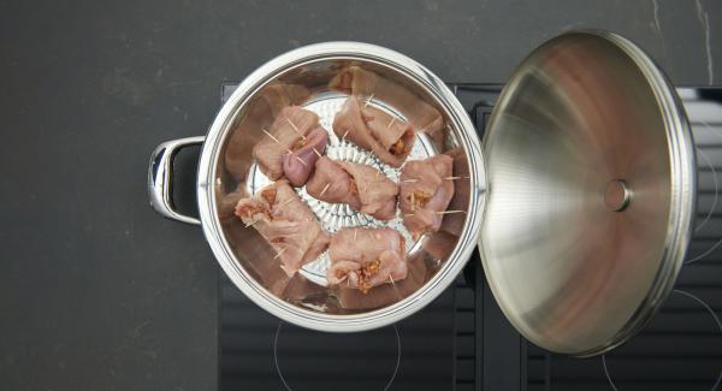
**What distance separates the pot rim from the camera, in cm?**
59

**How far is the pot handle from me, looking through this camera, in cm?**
66

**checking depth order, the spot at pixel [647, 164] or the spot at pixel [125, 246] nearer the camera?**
spot at pixel [647, 164]

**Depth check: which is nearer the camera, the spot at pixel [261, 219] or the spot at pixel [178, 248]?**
spot at pixel [261, 219]

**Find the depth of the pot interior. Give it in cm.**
69

